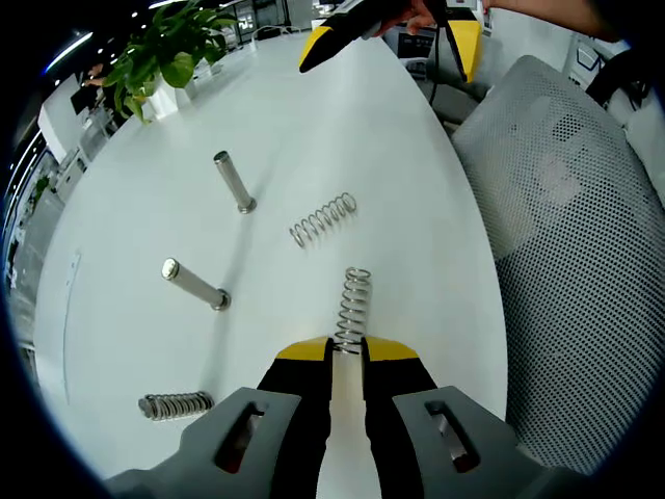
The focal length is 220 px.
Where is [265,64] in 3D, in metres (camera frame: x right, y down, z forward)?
(-0.224, -0.524, 0.453)

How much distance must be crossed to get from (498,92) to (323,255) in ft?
0.817

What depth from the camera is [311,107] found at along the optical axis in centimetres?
26.5

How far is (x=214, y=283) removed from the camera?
0.143m

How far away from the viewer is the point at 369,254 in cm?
15.2

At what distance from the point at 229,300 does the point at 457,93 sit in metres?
1.622

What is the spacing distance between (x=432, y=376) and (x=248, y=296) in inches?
5.15

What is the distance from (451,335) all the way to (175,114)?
24.97 inches

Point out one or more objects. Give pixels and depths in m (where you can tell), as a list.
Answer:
- green plant (167, 57)
- spring (353, 301): 0.135 m
- grey mesh chair (561, 208)

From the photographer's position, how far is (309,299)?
13.7cm

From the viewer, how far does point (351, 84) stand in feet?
1.022

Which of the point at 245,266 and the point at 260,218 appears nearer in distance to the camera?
the point at 245,266

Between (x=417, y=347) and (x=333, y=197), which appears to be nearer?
(x=417, y=347)

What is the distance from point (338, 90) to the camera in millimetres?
295

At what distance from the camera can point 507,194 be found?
0.546ft

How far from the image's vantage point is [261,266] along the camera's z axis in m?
0.149

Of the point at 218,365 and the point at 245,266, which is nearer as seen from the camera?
the point at 218,365

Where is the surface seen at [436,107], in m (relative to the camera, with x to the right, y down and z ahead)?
(0.483, -0.703, 0.894)
